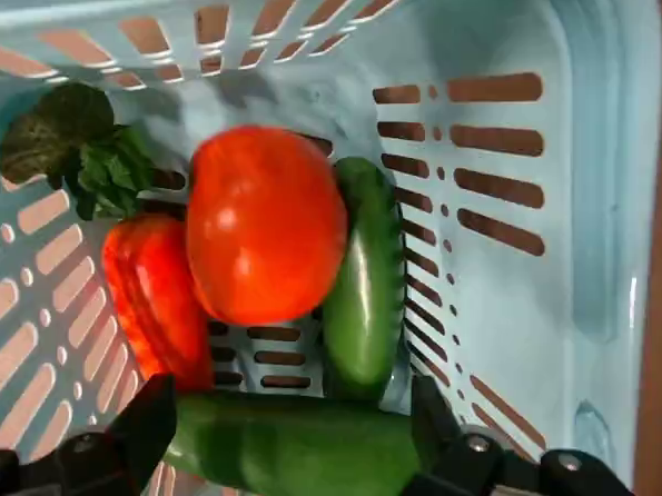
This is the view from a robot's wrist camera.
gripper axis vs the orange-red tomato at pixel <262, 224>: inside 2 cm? No
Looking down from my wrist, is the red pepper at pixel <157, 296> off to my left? Yes
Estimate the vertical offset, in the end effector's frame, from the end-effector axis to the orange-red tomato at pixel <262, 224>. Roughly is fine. 6 cm up
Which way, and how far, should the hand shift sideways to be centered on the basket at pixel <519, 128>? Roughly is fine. 7 cm right
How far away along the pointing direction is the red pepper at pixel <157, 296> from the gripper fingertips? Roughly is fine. 4 cm
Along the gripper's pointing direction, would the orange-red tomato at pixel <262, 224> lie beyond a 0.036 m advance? No
